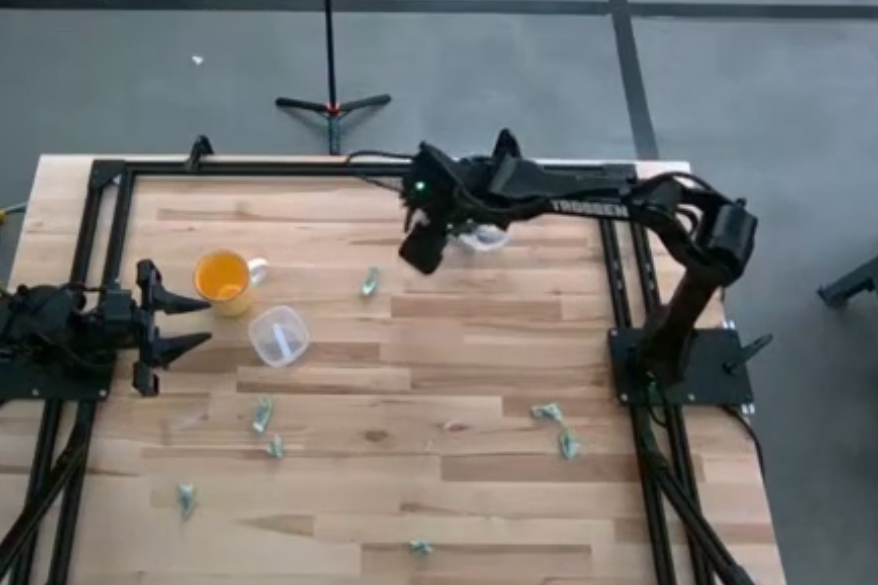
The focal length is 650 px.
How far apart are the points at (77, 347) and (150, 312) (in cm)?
10.2
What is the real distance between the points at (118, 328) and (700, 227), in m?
0.70
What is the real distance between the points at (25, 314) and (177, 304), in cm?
18.9
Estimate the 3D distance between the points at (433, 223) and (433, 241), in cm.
2.7
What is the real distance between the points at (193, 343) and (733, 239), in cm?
65.3
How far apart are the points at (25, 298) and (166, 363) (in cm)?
19.4
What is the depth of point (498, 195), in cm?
78.9
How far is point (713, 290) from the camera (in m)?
0.77
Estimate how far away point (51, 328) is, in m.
0.78
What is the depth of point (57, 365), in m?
0.91
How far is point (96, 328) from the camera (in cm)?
84.3
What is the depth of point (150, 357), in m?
0.83
